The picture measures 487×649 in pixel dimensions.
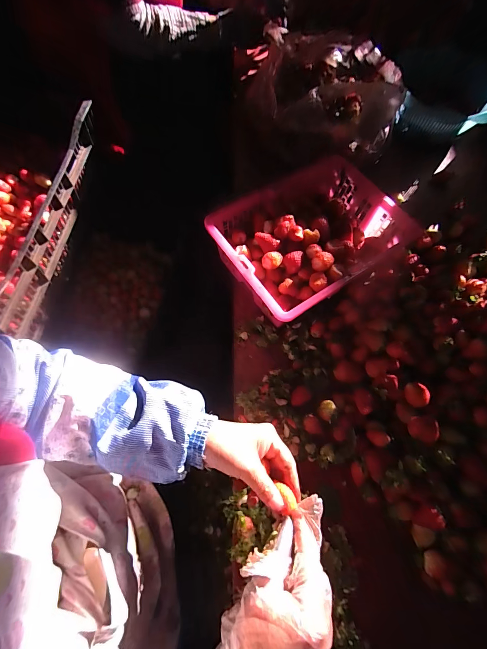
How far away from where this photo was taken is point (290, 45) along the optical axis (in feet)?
2.112

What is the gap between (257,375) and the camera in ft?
1.490

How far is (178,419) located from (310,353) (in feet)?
0.776

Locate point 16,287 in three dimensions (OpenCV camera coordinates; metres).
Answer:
(-0.382, -0.062, 0.508)

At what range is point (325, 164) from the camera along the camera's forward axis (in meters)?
0.539

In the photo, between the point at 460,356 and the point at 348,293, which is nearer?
the point at 460,356

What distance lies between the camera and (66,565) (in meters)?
0.295

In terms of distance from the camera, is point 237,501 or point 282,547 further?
point 237,501

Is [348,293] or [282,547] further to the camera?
[348,293]

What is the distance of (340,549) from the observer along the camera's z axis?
357 millimetres

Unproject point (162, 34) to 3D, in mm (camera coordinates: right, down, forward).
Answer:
(-175, -626, 651)

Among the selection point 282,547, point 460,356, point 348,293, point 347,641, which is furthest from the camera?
point 348,293

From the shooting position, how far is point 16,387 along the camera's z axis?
0.900ft

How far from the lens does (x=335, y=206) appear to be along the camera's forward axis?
54.3 centimetres

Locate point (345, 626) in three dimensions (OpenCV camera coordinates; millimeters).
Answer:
(112, 332, 331)

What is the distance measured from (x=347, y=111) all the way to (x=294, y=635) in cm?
78.8

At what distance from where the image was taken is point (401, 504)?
1.233ft

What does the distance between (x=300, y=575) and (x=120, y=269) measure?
29.07 inches

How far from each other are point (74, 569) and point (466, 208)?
83.4 cm

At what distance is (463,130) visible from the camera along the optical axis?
653 mm

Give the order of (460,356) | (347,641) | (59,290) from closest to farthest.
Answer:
1. (347,641)
2. (460,356)
3. (59,290)

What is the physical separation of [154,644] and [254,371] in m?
0.403

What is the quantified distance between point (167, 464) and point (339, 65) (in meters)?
0.895
